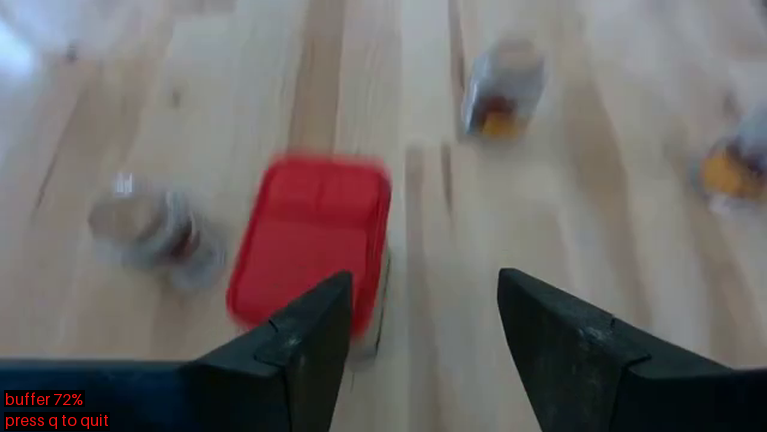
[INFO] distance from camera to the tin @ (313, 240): 131 mm
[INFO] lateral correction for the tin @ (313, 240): Left
